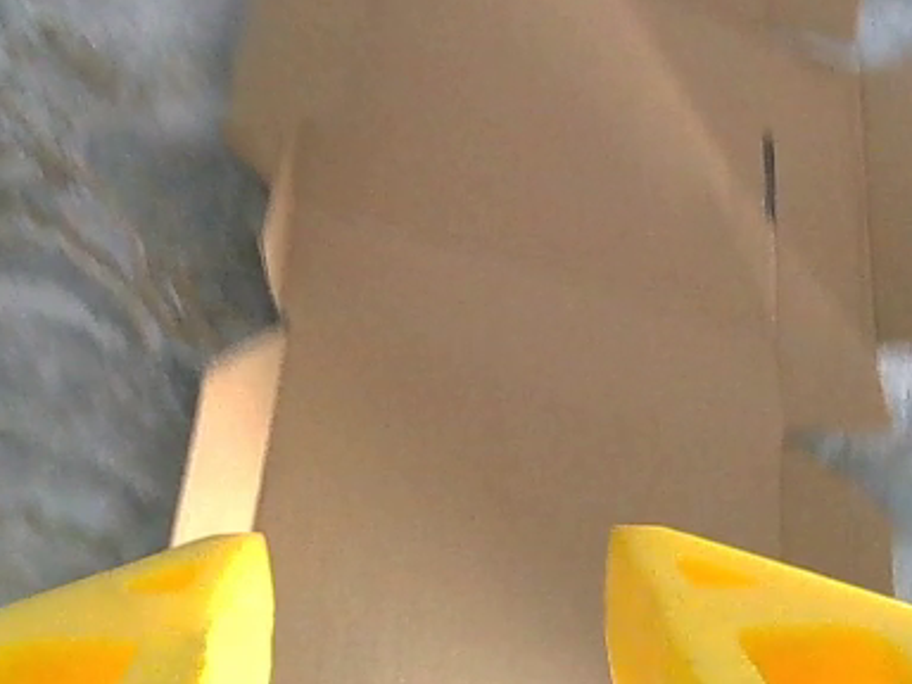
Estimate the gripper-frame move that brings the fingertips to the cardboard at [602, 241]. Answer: 6.3 cm to the right, 8.1 cm down, 24.2 cm forward
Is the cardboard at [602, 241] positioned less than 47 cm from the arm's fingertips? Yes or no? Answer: Yes
